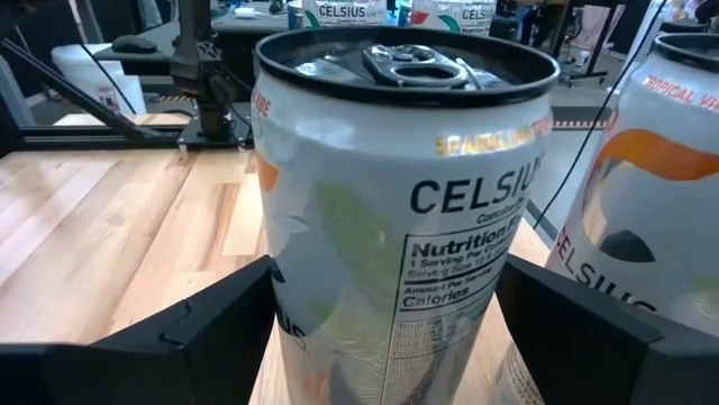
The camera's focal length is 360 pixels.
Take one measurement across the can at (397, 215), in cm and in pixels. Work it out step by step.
True size ~ 5.2 cm
Edges: (264, 214), (520, 217)
Size in the image = sqrt((520 - 264)**2 + (217 - 214)**2) = 256 px
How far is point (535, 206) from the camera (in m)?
2.020
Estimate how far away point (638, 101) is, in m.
0.082
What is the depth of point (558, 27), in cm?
376.1
